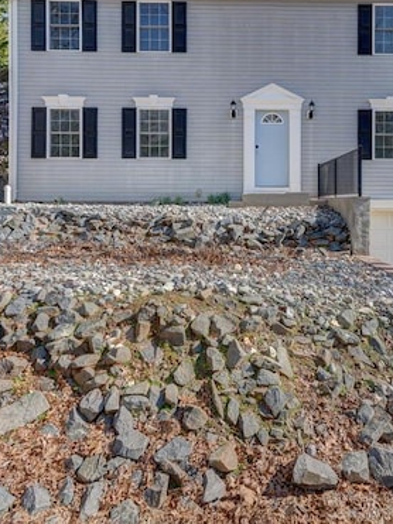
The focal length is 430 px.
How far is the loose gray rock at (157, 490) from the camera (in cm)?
255.1
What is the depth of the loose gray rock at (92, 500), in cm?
247.3
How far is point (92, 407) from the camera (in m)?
2.92
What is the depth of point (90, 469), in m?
2.61
